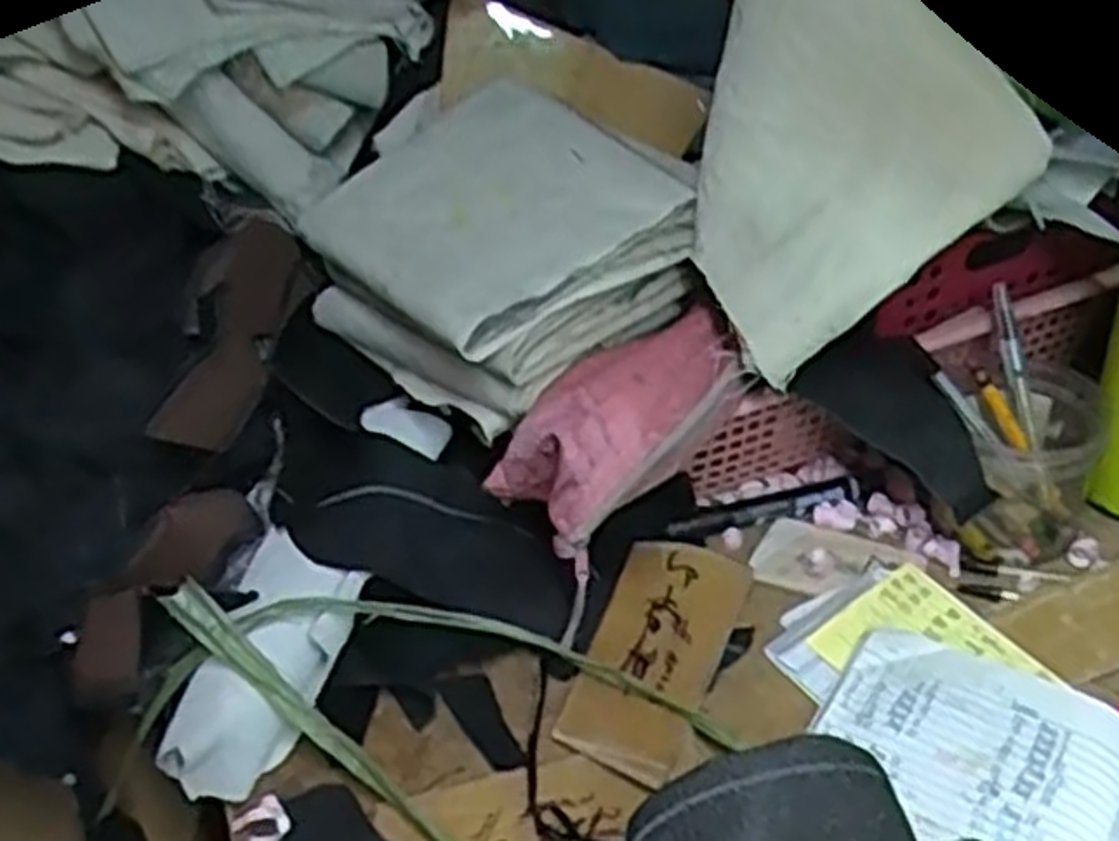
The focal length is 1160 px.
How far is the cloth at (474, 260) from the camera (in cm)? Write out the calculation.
Endpoints: (412, 395), (660, 152)
Real size ≈ 21.3 cm
Size in pixels = √((660 − 412)² + (395 − 152)²) = 347 px
Depth = focal length × real size ÷ size in pixels = 1160 × 21.3 ÷ 347 = 71.2 cm
